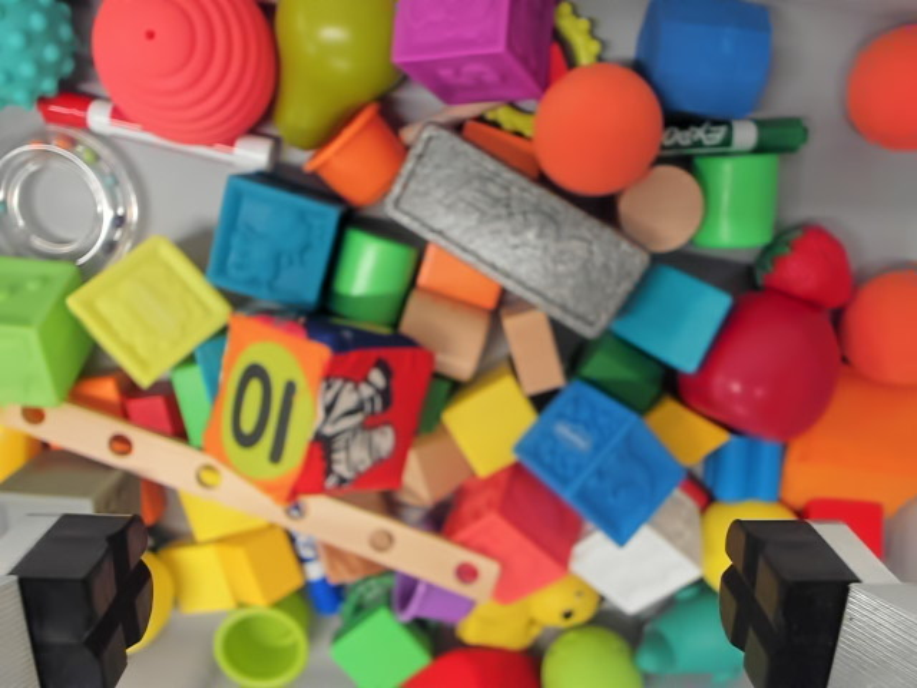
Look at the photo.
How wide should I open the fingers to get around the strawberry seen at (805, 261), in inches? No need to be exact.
Roughly 2 in.

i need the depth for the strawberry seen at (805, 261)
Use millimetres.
Roughly 380 mm.

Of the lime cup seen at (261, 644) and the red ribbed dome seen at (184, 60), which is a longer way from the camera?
The lime cup.

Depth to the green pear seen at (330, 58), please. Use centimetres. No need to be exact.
Roughly 33 cm.

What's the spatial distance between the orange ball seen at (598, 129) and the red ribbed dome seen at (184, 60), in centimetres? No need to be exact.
Roughly 18 cm.

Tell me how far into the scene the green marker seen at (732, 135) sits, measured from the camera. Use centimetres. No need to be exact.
Roughly 38 cm.

